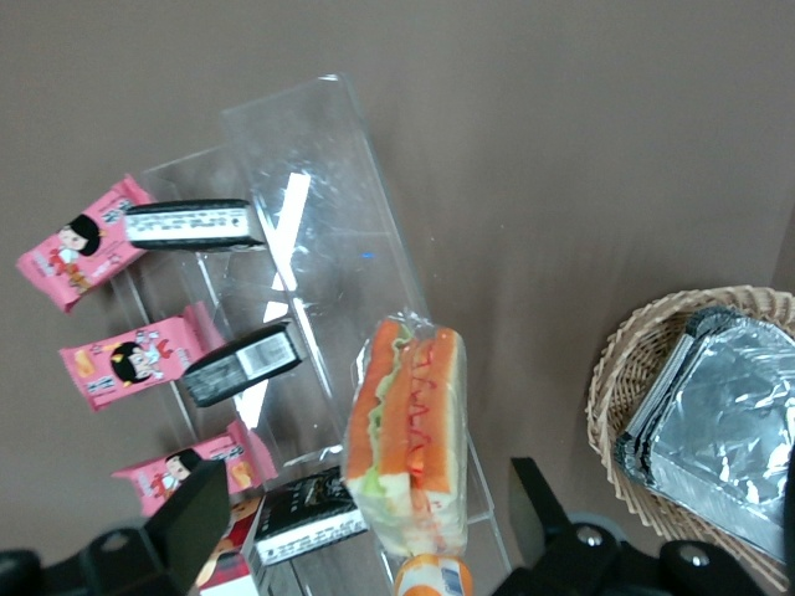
range to the sandwich at pixel x=406, y=428: 21.0 centimetres
the sandwich at pixel x=406, y=428 left/right from fingers: right 1.1 centimetres
